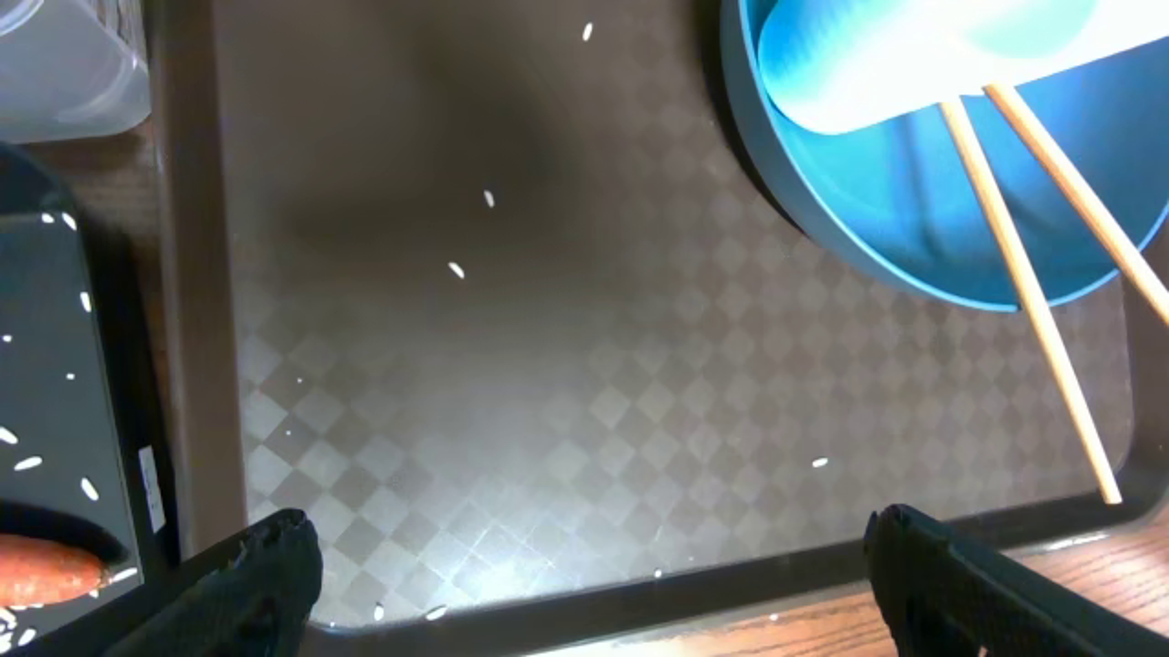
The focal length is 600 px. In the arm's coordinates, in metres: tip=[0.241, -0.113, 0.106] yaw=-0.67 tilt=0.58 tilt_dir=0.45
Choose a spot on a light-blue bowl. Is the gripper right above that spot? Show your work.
Light-blue bowl: at (870, 185)
Where the gripper would land: (494, 445)
Gap right in the picture ≈ 0.152 m
Gap up in the picture ≈ 0.104 m
Picture right, in the arm's axes = (cos(yaw), sin(yaw)) = (cos(-0.67), sin(-0.67)) = (0.784, -0.621)
Picture up, in the arm's axes = (-sin(yaw), cos(yaw)) = (0.621, 0.784)
Move = gap right * picture right + gap up * picture up = 0.152 * (0.784, -0.621) + 0.104 * (0.621, 0.784) = (0.184, -0.013) m
Target = tip + move = (0.241, -0.113) + (0.184, -0.013) = (0.425, -0.126) m
Distance to move = sqrt(0.184^2 + (-0.013)^2) = 0.184 m
Lined up (within 0.02 m)? 0.184 >= 0.02, so no
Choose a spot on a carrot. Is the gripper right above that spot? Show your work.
Carrot: at (50, 572)
Where the gripper would land: (494, 445)
Gap right in the picture ≈ -0.120 m
Gap up in the picture ≈ -0.029 m
Picture right, in the arm's axes = (cos(yaw), sin(yaw)) = (cos(-0.67), sin(-0.67)) = (0.784, -0.621)
Picture up, in the arm's axes = (-sin(yaw), cos(yaw)) = (0.621, 0.784)
Move = gap right * picture right + gap up * picture up = -0.120 * (0.784, -0.621) + (-0.029) * (0.621, 0.784) = (-0.112, 0.052) m
Target = tip + move = (0.241, -0.113) + (-0.112, 0.052) = (0.129, -0.061) m
Distance to move = sqrt((-0.112)^2 + 0.052^2) = 0.123 m
Lined up (within 0.02 m)? 0.123 >= 0.02, so no
